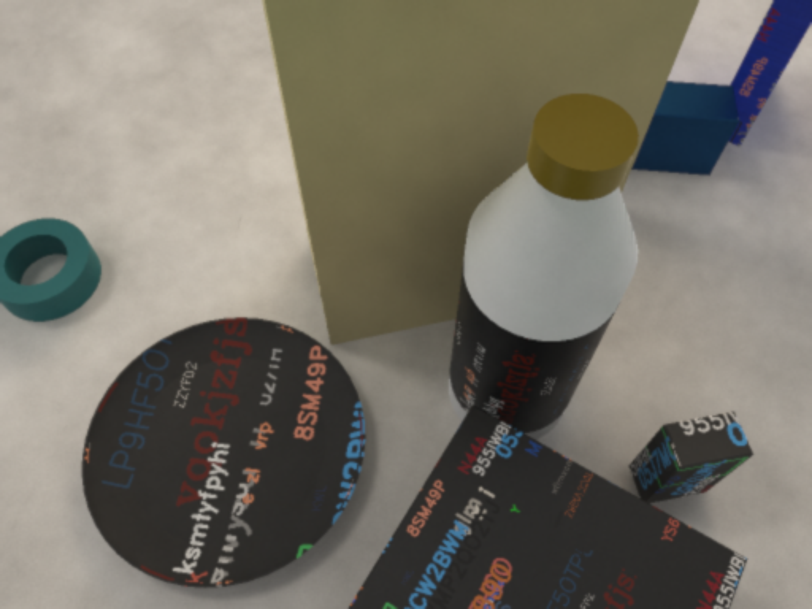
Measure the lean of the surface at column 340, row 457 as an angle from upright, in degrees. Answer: 69 deg
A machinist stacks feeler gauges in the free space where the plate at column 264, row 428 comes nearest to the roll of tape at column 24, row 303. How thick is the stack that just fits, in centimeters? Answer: 5cm
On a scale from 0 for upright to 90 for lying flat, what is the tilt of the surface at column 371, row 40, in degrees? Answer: 0 deg
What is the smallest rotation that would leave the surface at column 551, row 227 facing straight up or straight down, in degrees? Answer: 65 deg
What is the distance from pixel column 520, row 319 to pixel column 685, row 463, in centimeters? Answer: 10cm
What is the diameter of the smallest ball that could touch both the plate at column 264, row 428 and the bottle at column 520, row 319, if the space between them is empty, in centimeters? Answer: 4cm
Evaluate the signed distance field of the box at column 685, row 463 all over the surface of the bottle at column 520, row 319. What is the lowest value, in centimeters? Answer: 4cm
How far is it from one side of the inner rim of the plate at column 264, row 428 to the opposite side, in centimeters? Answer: 13cm
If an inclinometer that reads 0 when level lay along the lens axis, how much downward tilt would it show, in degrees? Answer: 60 deg
